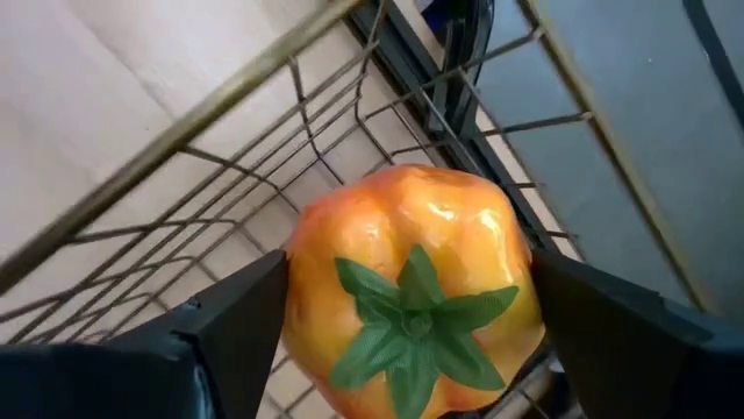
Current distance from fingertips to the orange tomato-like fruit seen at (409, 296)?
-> 0.6 inches
